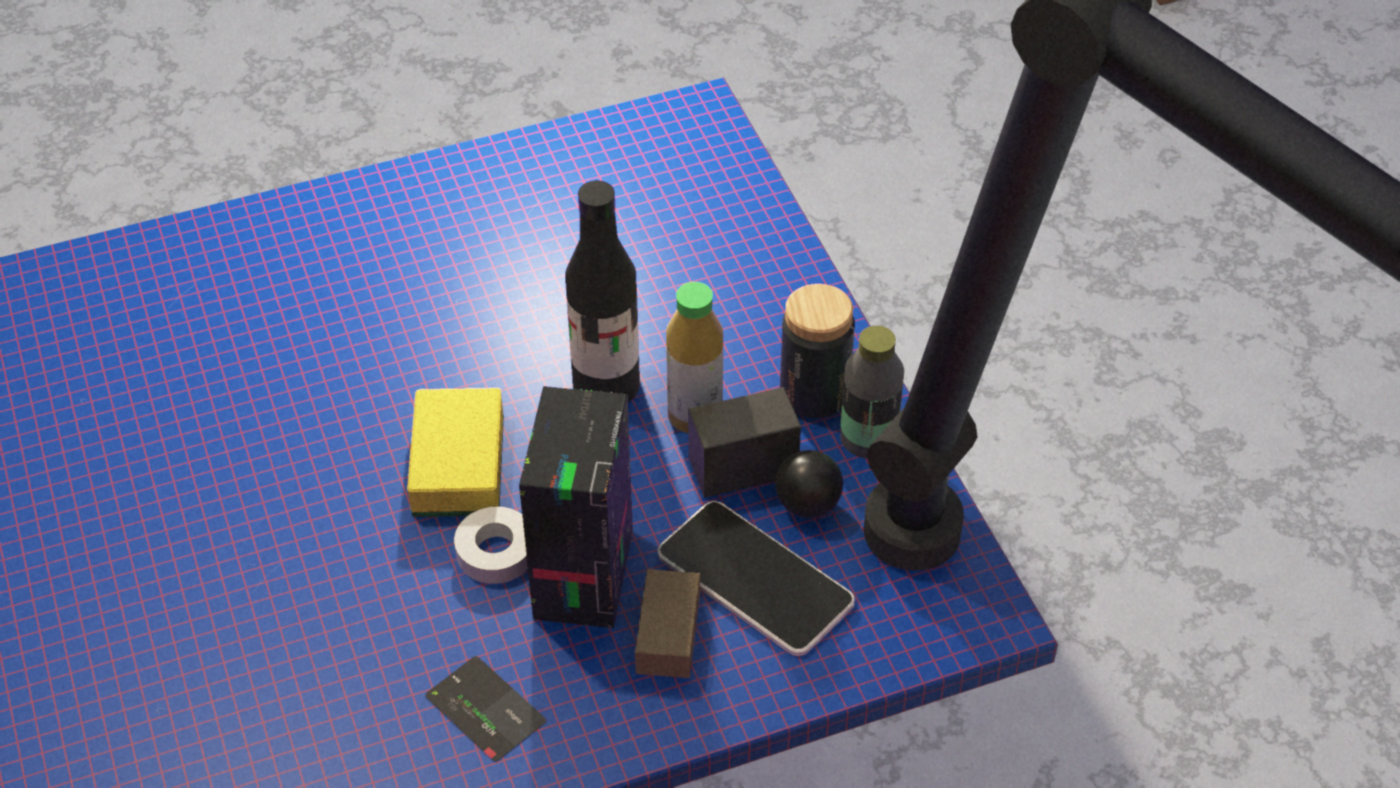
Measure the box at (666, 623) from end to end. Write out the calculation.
Real span: about 8.7 cm
Edge pixels: (661, 675), (673, 571)
Apparent span = sqrt((673 - 661)^2 + (675 - 571)^2) = 105 px
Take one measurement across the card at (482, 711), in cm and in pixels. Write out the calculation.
Real span: about 5.2 cm
Edge pixels: (463, 732), (508, 684)
Apparent span = sqrt((508 - 463)^2 + (732 - 684)^2) = 66 px
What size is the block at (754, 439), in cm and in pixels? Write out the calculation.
Real span: about 9.6 cm
Edge pixels: (689, 454), (800, 429)
Apparent span = sqrt((800 - 689)^2 + (454 - 429)^2) = 114 px
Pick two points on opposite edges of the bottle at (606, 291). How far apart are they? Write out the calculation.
Real span: about 5.8 cm
Edge pixels: (566, 293), (636, 290)
Apparent span = sqrt((636 - 566)^2 + (293 - 290)^2) = 70 px
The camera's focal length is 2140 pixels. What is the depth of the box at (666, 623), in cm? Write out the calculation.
Depth = focal length * real span / apparent span = 2140 * 8.7 / 105 = 177.3 cm
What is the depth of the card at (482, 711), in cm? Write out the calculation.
Depth = focal length * real span / apparent span = 2140 * 5.2 / 66 = 168.6 cm
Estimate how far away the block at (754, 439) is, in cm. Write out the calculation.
Depth = focal length * real span / apparent span = 2140 * 9.6 / 114 = 180.2 cm
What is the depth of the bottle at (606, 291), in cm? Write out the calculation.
Depth = focal length * real span / apparent span = 2140 * 5.8 / 70 = 177.3 cm
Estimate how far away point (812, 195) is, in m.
3.20
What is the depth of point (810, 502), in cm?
176.0
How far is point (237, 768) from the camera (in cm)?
163.8
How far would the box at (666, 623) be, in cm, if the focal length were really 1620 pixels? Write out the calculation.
Depth = focal length * real span / apparent span = 1620 * 8.7 / 105 = 134.2 cm
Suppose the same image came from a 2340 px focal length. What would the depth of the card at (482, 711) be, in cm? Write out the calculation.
Depth = focal length * real span / apparent span = 2340 * 5.2 / 66 = 184.4 cm
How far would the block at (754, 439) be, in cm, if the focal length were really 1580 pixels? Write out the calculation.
Depth = focal length * real span / apparent span = 1580 * 9.6 / 114 = 133.1 cm
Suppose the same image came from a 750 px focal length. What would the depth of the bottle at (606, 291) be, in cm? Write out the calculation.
Depth = focal length * real span / apparent span = 750 * 5.8 / 70 = 62.1 cm
